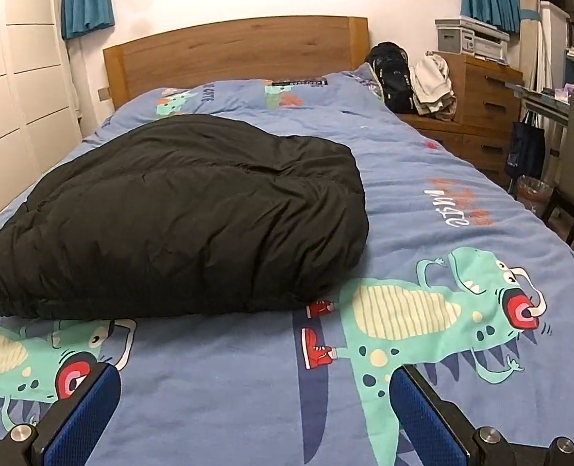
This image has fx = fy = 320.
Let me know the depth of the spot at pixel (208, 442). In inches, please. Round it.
9 in
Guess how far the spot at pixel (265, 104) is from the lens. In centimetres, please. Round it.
141 cm
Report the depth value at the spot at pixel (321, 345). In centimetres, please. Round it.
31 cm
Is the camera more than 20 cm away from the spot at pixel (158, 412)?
yes
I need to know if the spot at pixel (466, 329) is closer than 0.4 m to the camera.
yes
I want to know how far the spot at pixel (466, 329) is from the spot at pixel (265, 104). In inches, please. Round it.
53 in
